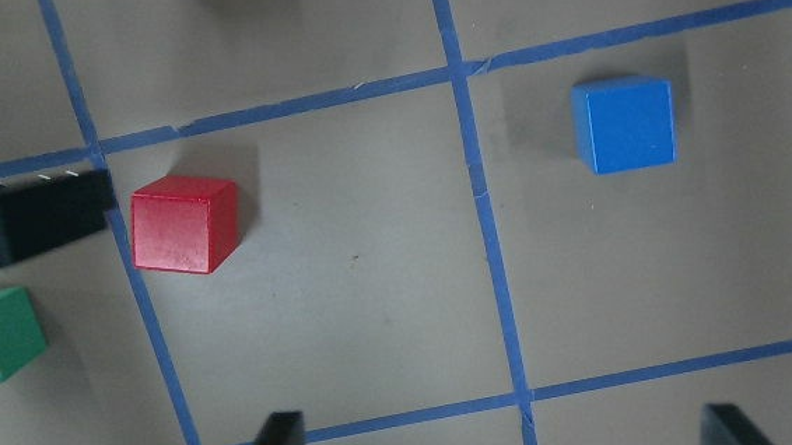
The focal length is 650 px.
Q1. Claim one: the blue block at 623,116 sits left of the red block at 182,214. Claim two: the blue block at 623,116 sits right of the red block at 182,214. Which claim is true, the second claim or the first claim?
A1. the second claim

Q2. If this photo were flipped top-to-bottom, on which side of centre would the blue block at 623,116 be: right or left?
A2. right

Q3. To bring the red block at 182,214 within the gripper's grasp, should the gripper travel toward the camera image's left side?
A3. yes

